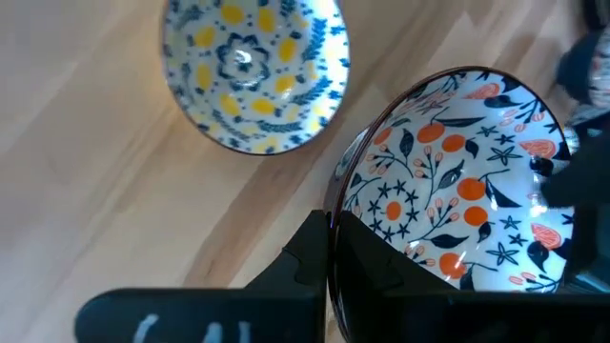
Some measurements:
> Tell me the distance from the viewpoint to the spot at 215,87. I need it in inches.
8.5 inches
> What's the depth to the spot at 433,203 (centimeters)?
16.2 centimeters
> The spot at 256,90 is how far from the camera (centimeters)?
23.1 centimeters
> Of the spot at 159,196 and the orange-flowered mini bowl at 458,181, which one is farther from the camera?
The spot at 159,196
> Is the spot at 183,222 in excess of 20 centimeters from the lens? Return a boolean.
True
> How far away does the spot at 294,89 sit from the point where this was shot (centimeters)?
23.6 centimeters
